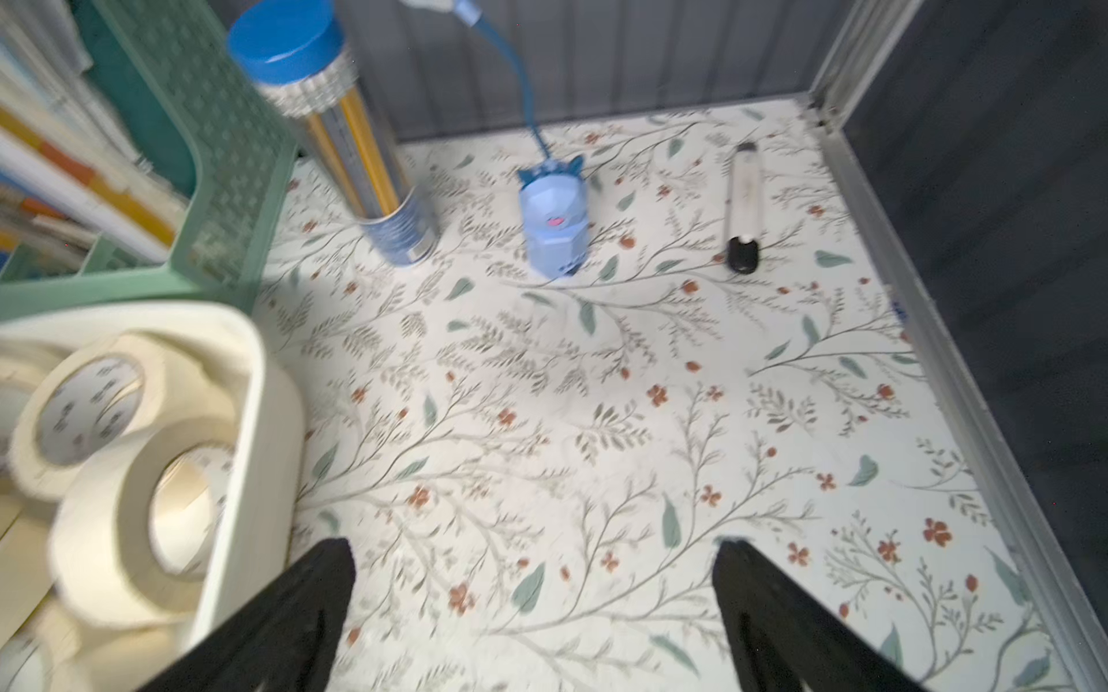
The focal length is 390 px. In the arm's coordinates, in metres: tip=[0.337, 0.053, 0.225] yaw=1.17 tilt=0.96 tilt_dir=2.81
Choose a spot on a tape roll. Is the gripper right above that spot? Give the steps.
Tape roll: at (117, 587)
Spot straight below the gripper: (568, 561)
Gap right in the picture: about -0.249 m
Gap up in the picture: about -0.015 m
Picture right, in the arm's axes = (cos(yaw), sin(yaw)) = (cos(1.17), sin(1.17)) = (0.390, 0.921)
Picture up, in the arm's axes = (-sin(yaw), cos(yaw)) = (-0.921, 0.390)
Move = gap right * picture right + gap up * picture up = -0.249 * (0.390, 0.921) + (-0.015) * (-0.921, 0.390) = (-0.083, -0.235) m
Target = tip + move = (0.337, 0.053) + (-0.083, -0.235) = (0.254, -0.182) m
Distance to move = sqrt((-0.083)^2 + (-0.235)^2) = 0.249 m
Lined up (within 0.02 m)? 0.249 >= 0.02, so no
